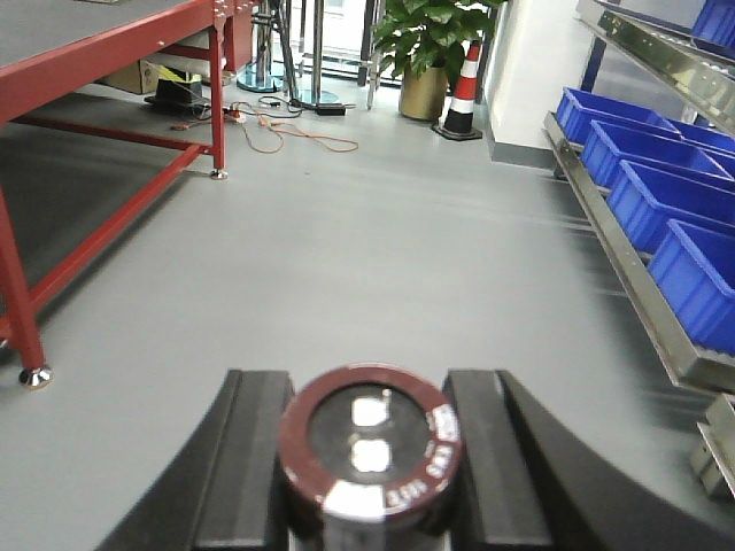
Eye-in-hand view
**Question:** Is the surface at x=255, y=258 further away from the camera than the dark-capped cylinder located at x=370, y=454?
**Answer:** yes

